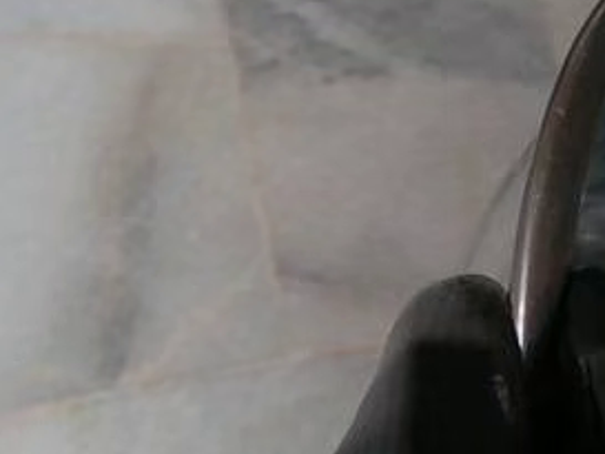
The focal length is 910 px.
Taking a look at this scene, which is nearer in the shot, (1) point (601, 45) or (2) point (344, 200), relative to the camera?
(1) point (601, 45)

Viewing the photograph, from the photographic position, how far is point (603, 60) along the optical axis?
0.102 m

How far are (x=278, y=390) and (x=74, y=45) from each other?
11.78 inches

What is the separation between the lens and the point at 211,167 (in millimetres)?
690

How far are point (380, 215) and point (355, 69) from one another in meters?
0.120

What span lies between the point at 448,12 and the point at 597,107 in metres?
0.663

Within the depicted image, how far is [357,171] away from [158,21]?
0.625ft

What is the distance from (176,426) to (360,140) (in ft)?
0.819

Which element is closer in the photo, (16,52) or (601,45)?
(601,45)

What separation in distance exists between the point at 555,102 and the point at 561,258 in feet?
0.067

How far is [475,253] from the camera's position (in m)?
0.678

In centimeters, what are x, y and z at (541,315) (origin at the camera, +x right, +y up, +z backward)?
(2.2, -0.8, -8.1)

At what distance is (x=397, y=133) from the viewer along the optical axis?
2.293ft

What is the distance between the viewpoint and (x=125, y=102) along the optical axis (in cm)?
70.0

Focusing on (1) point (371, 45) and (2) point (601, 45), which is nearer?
(2) point (601, 45)

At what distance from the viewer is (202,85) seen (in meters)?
0.703

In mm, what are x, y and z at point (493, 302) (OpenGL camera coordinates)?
(18, -7, -82)

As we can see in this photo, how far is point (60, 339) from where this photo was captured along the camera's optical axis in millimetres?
662

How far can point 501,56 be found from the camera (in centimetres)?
72.6

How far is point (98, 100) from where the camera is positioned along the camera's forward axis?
69.9 cm

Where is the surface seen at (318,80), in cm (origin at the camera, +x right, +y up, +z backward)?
(1.4, 11.2, -70.7)
